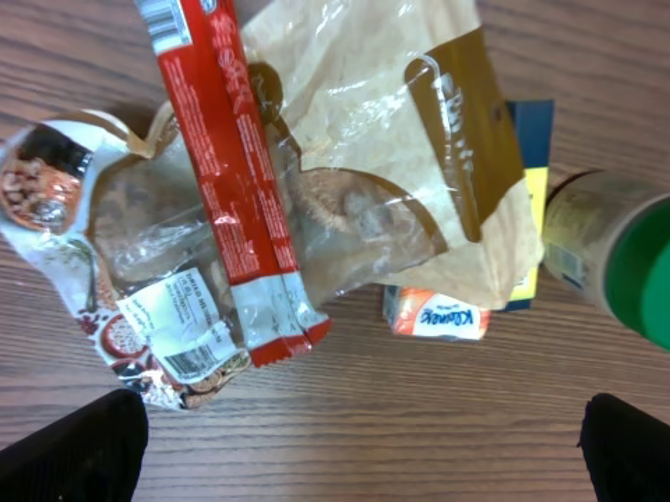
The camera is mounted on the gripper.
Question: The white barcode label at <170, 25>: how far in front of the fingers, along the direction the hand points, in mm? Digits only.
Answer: 93

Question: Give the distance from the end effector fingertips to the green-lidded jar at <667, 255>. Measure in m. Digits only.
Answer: 0.147

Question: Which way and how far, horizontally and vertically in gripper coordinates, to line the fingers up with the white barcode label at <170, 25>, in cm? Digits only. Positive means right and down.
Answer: (-6.5, -7.7)

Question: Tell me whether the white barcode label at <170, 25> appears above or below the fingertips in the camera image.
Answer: above

